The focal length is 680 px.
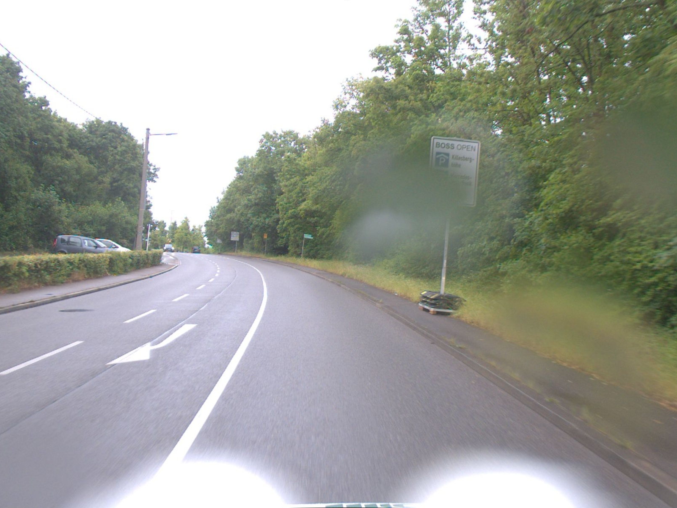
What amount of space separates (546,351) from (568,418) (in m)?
4.32

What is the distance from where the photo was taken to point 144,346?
10.7 m

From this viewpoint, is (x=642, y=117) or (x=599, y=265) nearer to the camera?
(x=599, y=265)

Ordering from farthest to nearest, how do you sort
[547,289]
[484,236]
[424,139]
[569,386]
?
[424,139] → [484,236] → [547,289] → [569,386]

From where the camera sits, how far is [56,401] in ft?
22.8

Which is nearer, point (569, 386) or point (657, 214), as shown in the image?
point (569, 386)

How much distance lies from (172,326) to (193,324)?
16.0 inches

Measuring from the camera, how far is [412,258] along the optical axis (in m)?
34.6

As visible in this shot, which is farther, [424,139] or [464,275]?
[424,139]

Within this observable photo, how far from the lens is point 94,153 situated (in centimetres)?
7916

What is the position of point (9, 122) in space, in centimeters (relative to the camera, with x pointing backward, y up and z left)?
(-5191, 948, 2491)

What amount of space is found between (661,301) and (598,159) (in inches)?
139

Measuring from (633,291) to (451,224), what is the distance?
15403 millimetres

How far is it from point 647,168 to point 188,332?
8.89m

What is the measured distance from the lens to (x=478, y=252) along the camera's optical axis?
2479cm

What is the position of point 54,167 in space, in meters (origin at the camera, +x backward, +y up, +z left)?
(-64.10, 7.68, 26.58)

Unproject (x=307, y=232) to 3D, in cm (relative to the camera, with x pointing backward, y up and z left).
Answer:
(-7184, 220, 321)

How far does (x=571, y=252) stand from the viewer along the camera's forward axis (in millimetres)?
14552

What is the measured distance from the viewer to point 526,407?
6997mm

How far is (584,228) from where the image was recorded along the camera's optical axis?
49.5 feet

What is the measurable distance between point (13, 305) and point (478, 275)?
14.7 m

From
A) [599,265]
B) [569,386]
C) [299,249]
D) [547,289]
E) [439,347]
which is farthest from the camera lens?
[299,249]

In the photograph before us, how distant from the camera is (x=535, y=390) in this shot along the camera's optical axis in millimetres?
7262
